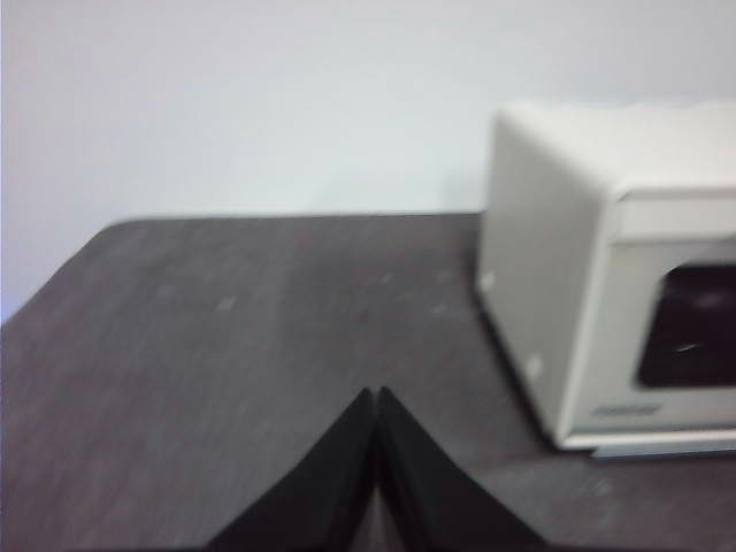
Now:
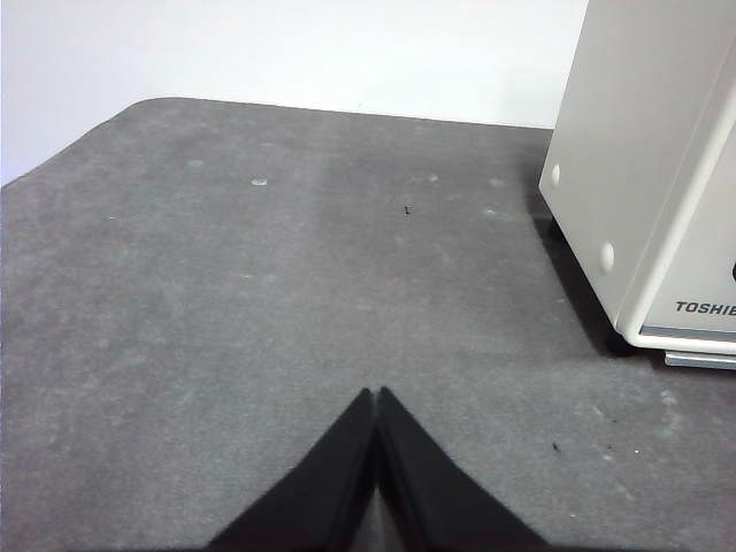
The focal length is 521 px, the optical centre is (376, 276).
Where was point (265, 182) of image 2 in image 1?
[230, 303]
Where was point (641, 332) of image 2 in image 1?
[570, 434]
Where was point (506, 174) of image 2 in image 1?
[451, 265]
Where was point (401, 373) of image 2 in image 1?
hidden
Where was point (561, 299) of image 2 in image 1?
[506, 396]
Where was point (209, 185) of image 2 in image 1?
[179, 314]
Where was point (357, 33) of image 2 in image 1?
[304, 149]
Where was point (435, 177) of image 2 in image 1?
[387, 278]
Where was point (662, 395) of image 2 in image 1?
[596, 487]
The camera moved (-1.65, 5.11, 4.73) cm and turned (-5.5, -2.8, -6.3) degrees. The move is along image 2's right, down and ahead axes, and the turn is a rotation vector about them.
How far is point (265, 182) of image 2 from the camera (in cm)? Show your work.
Match in image 1: (230, 303)
Lens distortion: small
Without the rotation = (230, 303) rotated by (5.5, 2.8, 6.3) degrees = (258, 238)
Parallax in y = 238 - 182 = 56 px
Pixels from centre = 238 - 276 = -38 px
Depth = (focal length * move down - pixels from centre * move ahead) / parallax = (521 * 5.11 - (-38) * 4.73) / 56 = (2662.31 - (-179.74)) / 56 = 2842.05 / 56 = 50.8 cm
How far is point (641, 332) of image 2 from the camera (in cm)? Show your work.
Match in image 1: (570, 434)
Lens distortion: small
Without the rotation = (570, 434) rotated by (5.5, 2.8, 6.3) degrees = (578, 405)
Parallax in y = 405 - 332 = 73 px
Pixels from centre = 405 - 276 = 129 px
Depth = (focal length * move down - pixels from centre * move ahead) / parallax = (521 * 5.11 - 129 * 4.73) / 73 = (2662.31 - 610.17) / 73 = 2052.14 / 73 = 28.1 cm
